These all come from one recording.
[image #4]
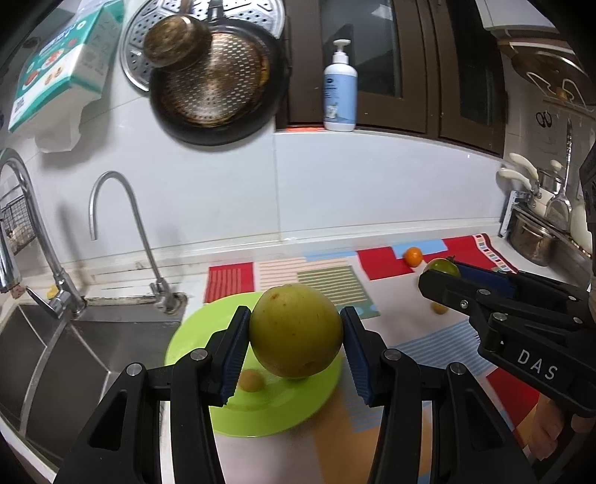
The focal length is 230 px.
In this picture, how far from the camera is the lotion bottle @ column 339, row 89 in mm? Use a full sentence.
The distance between the lens and the lotion bottle @ column 339, row 89 is 319 millimeters.
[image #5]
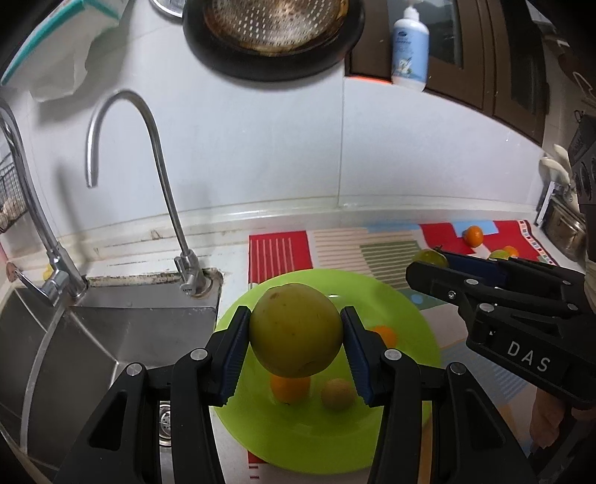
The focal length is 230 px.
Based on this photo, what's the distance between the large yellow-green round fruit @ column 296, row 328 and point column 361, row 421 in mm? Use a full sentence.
The straight-line distance between the large yellow-green round fruit @ column 296, row 328 and point column 361, row 421 is 129 millimeters.
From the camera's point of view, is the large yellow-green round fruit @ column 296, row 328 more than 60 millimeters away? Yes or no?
yes
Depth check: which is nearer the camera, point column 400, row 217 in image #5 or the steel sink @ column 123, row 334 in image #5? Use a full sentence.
For point column 400, row 217 in image #5 versus the steel sink @ column 123, row 334 in image #5, closer to the camera is the steel sink @ column 123, row 334 in image #5.
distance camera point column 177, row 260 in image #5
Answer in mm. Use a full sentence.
Measured from the camera, point column 177, row 260 in image #5 is 235 millimeters away.
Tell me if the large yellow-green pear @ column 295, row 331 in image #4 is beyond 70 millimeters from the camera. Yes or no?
yes
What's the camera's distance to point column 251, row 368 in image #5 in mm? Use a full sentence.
From the lens, point column 251, row 368 in image #5 is about 187 millimeters away.
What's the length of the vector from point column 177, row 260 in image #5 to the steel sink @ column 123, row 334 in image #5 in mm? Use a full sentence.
A string stretched from point column 177, row 260 in image #5 to the steel sink @ column 123, row 334 in image #5 would measure 149 millimeters.
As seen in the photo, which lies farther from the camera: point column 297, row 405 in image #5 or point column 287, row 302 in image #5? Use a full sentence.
Comparing how far point column 297, row 405 in image #5 and point column 287, row 302 in image #5 are from the camera, the farther is point column 297, row 405 in image #5.
